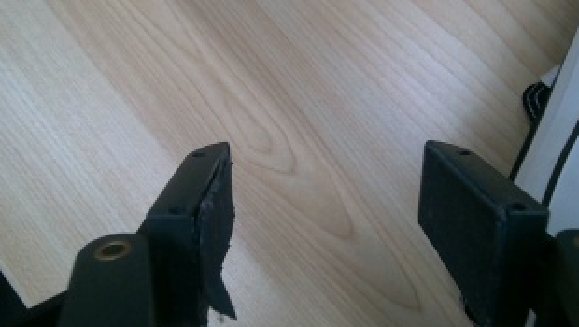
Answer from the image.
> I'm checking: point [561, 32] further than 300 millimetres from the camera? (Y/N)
N
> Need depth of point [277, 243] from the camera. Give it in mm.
About 169 millimetres
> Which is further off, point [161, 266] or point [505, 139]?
Point [505, 139]
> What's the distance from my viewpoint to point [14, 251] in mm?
About 168 millimetres
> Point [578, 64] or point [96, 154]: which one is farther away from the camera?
Point [96, 154]
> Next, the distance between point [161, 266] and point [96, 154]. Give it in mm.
About 121 millimetres
